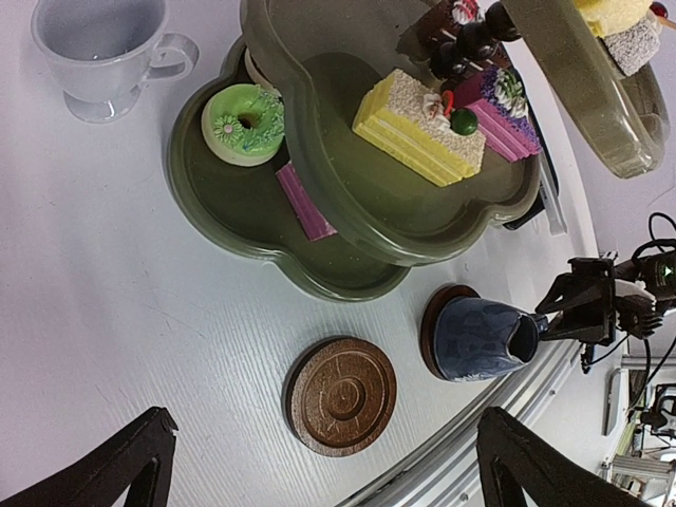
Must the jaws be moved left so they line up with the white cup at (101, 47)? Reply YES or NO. YES
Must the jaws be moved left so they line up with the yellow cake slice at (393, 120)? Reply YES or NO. NO
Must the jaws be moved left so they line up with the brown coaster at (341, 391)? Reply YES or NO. NO
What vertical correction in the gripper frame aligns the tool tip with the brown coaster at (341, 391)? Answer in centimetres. It's 15.2cm down.
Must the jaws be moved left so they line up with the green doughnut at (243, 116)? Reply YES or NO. YES
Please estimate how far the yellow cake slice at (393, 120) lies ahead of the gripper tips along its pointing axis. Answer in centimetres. Still 10.8cm.
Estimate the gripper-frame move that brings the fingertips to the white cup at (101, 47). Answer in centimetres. It's 16.9cm to the left, 13.6cm up and 18.5cm forward.
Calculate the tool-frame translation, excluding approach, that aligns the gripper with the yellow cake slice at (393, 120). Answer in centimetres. Shift 3.1cm to the right and 7.3cm up.
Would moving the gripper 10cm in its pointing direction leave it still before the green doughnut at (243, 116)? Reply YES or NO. YES
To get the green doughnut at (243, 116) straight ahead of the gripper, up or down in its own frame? Shift up.
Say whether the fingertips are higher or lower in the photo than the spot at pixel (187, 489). The fingertips are higher in the photo.
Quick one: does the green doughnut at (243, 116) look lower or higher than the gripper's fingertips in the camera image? The green doughnut at (243, 116) is higher in the camera image.
